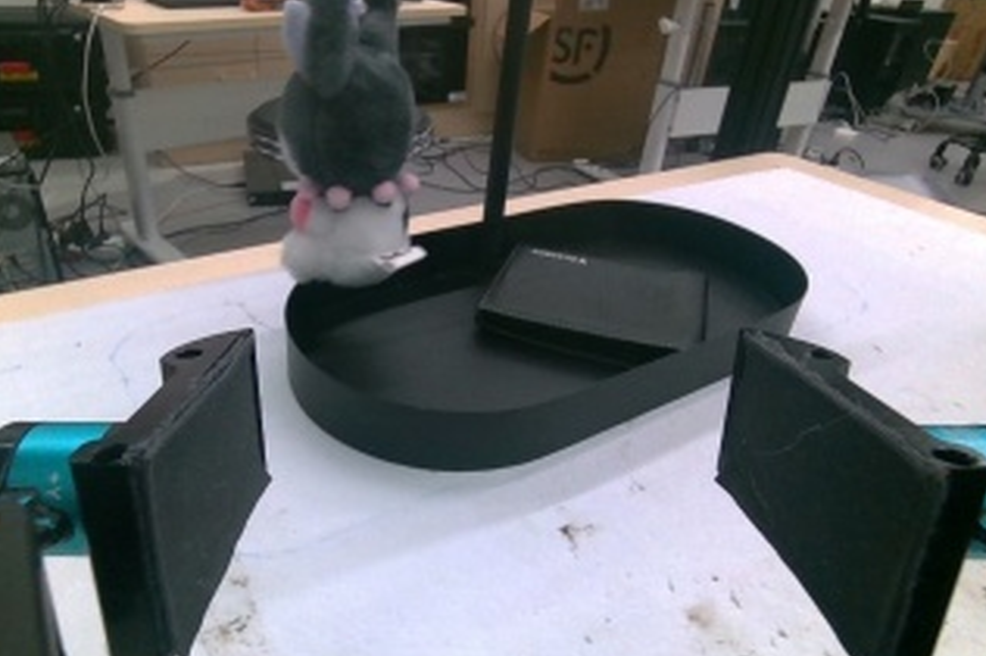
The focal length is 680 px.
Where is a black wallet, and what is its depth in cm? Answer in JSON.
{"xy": [591, 307], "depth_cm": 35.4}
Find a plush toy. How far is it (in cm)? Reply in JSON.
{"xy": [366, 235], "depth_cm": 30.6}
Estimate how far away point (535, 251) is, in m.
0.41
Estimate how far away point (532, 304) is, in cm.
35.2
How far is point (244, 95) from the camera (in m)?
1.68
